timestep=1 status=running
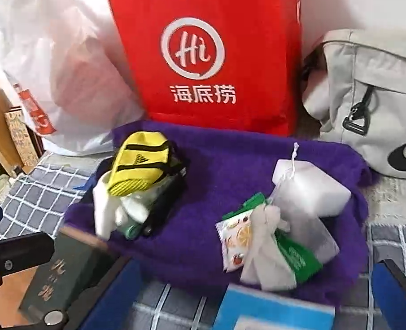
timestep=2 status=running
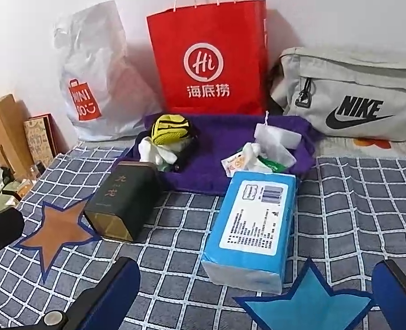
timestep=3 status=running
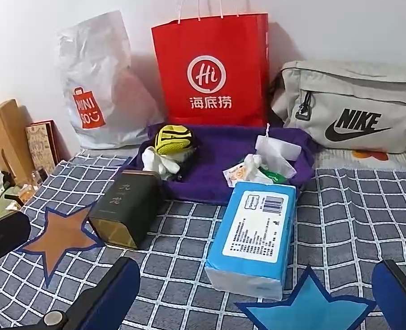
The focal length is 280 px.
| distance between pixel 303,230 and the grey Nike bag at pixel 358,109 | 28.3 cm. |
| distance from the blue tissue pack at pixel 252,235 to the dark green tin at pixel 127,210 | 18.7 cm. |
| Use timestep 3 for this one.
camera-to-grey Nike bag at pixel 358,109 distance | 47.9 cm. |
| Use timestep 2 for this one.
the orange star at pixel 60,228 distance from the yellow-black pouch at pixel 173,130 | 27.8 cm. |
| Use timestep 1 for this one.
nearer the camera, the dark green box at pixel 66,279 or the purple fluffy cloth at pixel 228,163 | The dark green box. |
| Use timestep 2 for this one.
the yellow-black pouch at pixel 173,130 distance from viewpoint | 50.9 cm. |
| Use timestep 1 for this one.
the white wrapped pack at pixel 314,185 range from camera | 25.9 cm. |
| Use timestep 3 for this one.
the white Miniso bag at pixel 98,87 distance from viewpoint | 55.6 cm. |
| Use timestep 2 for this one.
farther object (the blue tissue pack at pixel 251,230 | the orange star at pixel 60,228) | The orange star. |
